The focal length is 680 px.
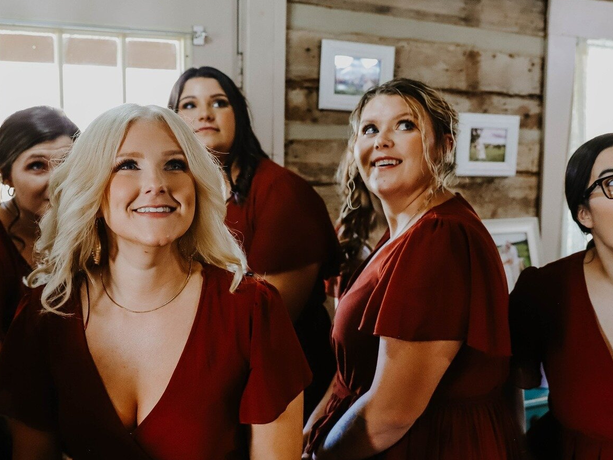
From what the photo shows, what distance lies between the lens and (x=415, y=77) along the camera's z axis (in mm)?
2902

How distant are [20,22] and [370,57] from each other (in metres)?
1.31

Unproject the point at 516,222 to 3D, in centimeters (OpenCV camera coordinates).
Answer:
(97, -4, 316)

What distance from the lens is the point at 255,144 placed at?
2.19 meters

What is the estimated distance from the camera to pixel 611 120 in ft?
11.2

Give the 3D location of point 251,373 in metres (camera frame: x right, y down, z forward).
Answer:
(-0.10, 0.27, 1.29)

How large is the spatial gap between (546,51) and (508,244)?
900 millimetres

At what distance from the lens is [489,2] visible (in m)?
3.03

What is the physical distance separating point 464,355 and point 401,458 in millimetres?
278

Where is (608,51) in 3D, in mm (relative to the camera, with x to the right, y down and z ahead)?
(1465, -863, 3332)

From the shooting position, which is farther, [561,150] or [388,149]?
[561,150]

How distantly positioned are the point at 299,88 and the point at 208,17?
43 cm

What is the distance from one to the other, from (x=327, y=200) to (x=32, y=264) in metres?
1.35

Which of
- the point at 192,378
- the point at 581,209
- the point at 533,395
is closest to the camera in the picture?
the point at 192,378

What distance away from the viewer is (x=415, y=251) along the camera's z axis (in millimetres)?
1528

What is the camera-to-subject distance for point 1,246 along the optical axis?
1713 millimetres

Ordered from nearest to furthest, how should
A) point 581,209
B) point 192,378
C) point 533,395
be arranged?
point 192,378
point 581,209
point 533,395

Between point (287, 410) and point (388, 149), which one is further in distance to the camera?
point (388, 149)

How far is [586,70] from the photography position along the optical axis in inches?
128

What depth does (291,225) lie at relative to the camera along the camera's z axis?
2.07m

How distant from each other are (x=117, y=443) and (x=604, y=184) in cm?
119

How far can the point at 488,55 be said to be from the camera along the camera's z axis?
3.06m
